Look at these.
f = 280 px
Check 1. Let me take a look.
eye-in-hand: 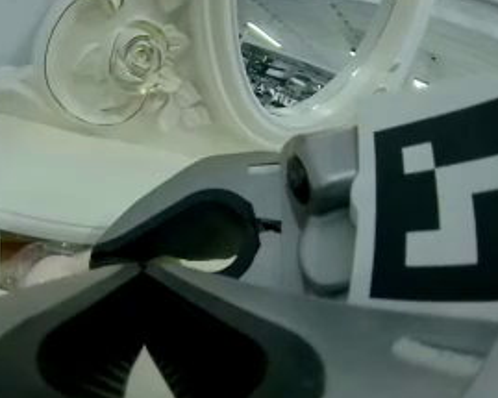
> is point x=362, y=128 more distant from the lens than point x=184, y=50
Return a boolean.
false
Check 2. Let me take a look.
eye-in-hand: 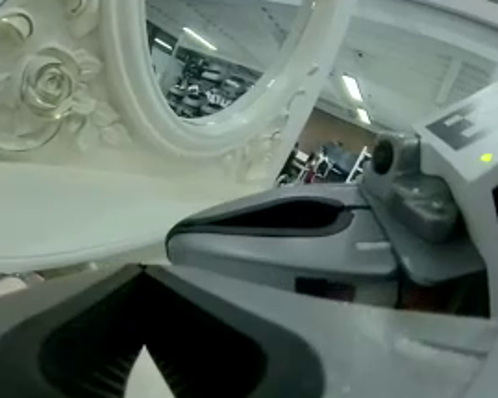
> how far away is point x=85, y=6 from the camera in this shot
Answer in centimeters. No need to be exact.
18 centimeters
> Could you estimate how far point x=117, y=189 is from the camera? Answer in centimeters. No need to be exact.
31 centimeters
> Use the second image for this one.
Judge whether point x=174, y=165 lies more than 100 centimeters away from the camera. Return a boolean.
false
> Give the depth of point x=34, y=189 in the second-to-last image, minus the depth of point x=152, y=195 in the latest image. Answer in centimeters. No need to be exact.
-21 centimeters
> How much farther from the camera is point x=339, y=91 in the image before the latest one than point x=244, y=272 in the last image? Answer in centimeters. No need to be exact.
41 centimeters
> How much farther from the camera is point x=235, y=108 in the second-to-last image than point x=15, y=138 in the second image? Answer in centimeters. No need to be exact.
14 centimeters
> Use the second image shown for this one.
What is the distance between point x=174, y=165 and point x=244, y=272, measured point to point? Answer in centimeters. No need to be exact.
33 centimeters
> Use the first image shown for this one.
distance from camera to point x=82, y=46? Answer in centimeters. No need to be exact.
18 centimeters
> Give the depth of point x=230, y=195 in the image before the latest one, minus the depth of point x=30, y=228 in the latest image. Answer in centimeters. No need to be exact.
-4 centimeters
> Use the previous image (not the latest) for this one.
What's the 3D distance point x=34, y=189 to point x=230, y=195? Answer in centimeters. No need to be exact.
12 centimeters
